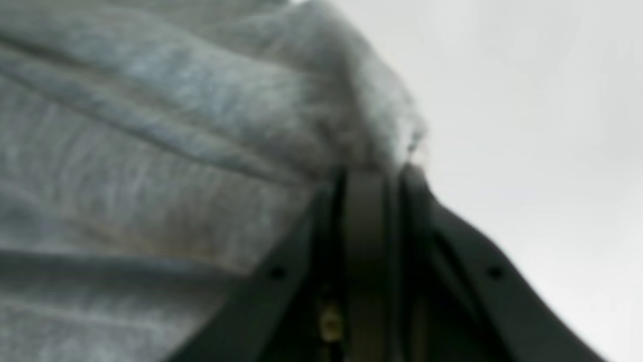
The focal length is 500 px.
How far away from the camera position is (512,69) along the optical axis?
0.20m

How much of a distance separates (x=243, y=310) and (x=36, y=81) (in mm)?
110

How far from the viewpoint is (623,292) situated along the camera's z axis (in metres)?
0.20

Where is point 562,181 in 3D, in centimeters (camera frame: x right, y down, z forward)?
(10.0, 0.0, 19.6)

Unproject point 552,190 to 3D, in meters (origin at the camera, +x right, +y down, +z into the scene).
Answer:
(0.096, 0.004, 0.196)

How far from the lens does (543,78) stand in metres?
0.20

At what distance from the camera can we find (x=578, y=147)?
196 mm

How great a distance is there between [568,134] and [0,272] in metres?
0.20

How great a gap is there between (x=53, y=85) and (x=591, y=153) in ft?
0.63

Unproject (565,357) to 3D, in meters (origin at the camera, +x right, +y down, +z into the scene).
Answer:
(0.032, 0.023, 0.059)

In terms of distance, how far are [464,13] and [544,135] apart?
0.192 ft

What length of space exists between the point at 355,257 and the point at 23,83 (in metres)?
0.11

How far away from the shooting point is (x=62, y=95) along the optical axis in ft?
0.49

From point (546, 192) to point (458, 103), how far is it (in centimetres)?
5.2

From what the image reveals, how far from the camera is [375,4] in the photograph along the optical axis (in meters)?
0.19

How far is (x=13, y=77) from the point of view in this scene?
0.495 ft

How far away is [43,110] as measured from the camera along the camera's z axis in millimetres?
149

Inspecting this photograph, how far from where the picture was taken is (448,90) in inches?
7.68
